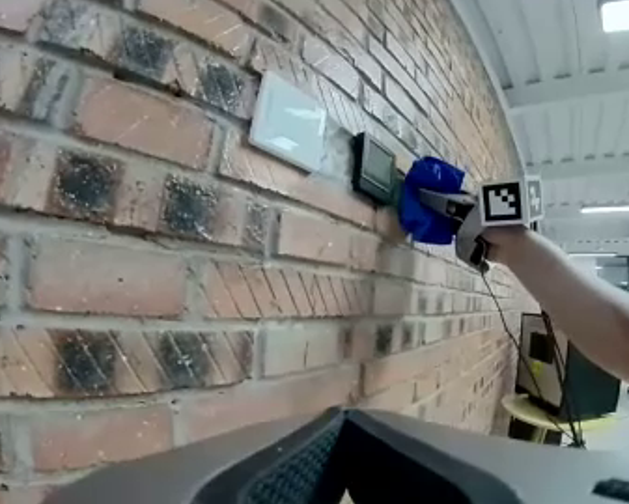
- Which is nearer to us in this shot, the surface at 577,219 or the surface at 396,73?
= surface at 396,73
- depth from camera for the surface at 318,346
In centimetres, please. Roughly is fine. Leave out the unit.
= 32
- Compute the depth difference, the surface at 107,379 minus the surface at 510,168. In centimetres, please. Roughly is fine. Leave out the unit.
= -130
